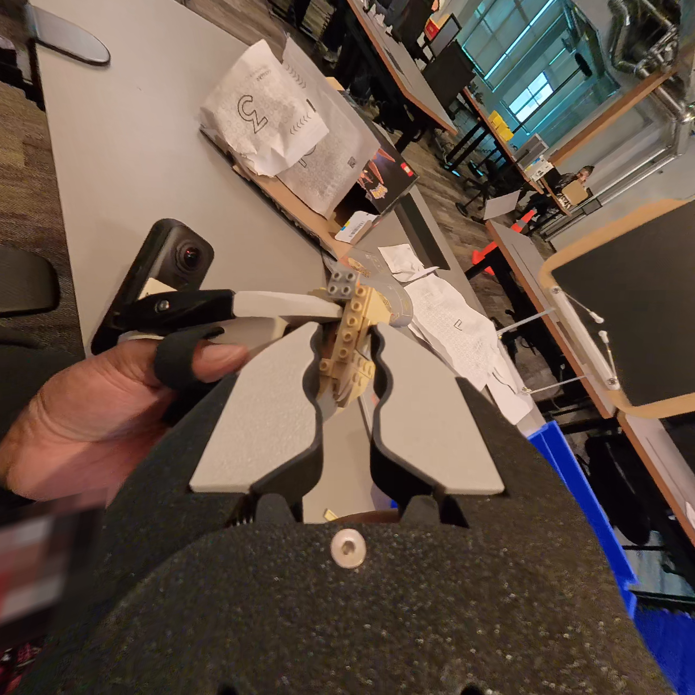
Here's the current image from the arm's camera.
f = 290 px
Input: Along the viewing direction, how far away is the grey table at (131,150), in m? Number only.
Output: 0.328
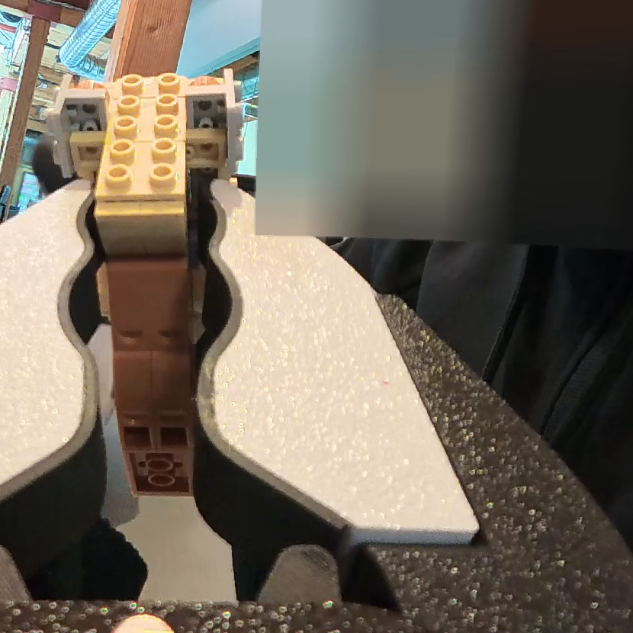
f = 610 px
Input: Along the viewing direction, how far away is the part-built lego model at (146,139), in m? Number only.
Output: 0.111
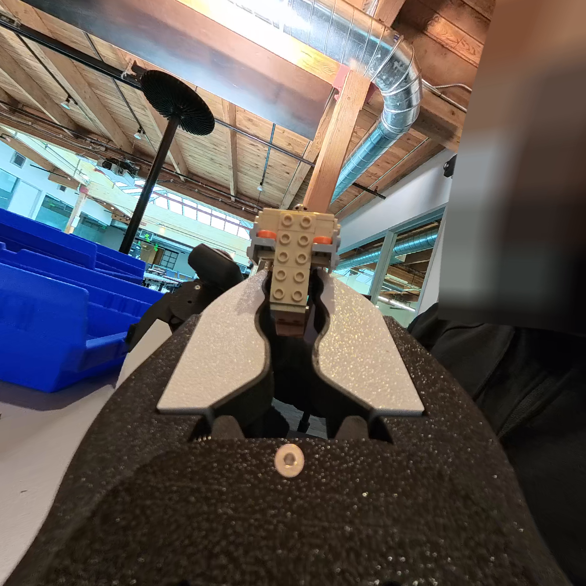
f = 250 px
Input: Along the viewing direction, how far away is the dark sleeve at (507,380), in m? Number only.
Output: 0.231
